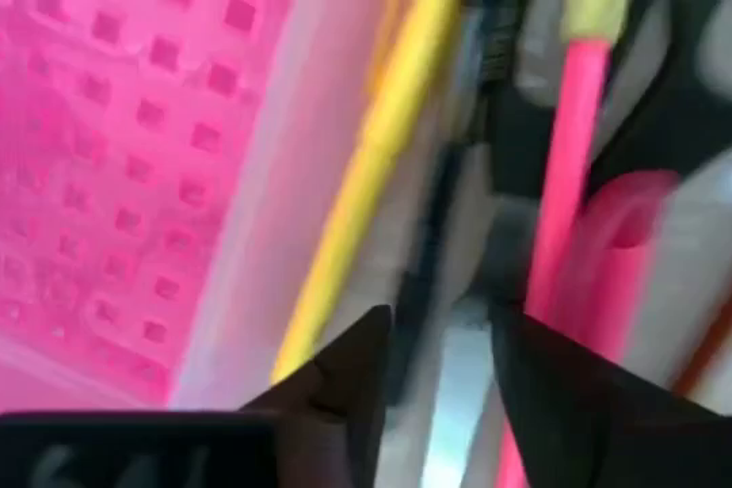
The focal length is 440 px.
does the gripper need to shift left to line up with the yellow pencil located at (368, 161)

yes

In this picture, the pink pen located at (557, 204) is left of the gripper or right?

right

